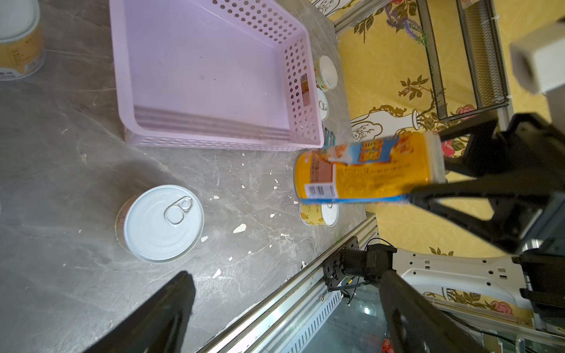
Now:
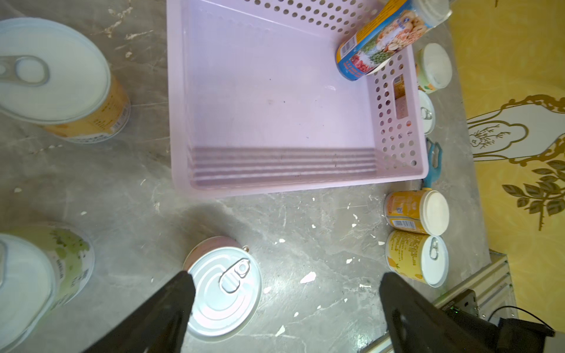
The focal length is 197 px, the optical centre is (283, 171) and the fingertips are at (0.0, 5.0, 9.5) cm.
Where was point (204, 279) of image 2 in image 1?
[149, 211]
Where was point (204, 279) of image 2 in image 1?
[149, 212]
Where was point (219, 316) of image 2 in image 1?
[165, 244]
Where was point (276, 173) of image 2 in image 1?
[210, 132]
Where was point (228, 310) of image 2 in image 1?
[173, 238]
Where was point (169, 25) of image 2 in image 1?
out of view
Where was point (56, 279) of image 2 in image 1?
out of view
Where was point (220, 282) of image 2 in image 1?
[165, 214]
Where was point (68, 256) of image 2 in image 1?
out of view
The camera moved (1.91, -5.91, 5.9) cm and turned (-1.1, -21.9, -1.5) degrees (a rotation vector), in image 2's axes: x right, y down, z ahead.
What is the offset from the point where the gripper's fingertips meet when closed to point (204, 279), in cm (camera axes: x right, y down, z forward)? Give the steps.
In image 1: (149, 212)
Lens distortion: small
With the camera's turn undone = (149, 212) rotated by (1.1, 21.9, 1.5) degrees = (239, 200)
Disparity in y = 200 - 279 = -79 px
Pixels from centre = 200 - 171 = 29 px
Depth = (focal length × move down - pixels from centre × move ahead) / disparity = (197 × (-5.91) - 29 × 5.9) / (-79) = (-1164.27 - 171.1) / (-79) = -1335.37 / (-79) = 16.9 cm
Right of the camera ≈ -6.8 cm
Down from the camera ≈ 8.8 cm
Offset = (right, down, depth) - fingertips = (-6.8, 8.8, 16.9) - (0.0, 5.0, 9.5) = (-6.8, 3.8, 7.4) cm
Is that point where the fingertips would close? no
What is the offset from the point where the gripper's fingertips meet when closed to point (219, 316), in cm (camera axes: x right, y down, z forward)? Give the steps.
In image 1: (165, 244)
Lens distortion: small
With the camera's turn undone = (165, 244) rotated by (1.1, 21.9, 1.5) degrees = (251, 229)
Disparity in y = 229 - 316 = -87 px
Pixels from centre = 229 - 171 = 58 px
Depth = (focal length × move down - pixels from centre × move ahead) / disparity = (197 × (-5.91) - 58 × 5.9) / (-87) = (-1164.27 - 342.2) / (-87) = -1506.47 / (-87) = 17.3 cm
Right of the camera ≈ -5.6 cm
Down from the camera ≈ 12.0 cm
Offset = (right, down, depth) - fingertips = (-5.6, 12.0, 17.3) - (0.0, 5.0, 9.5) = (-5.6, 7.0, 7.8) cm
Is that point where the fingertips would close? no
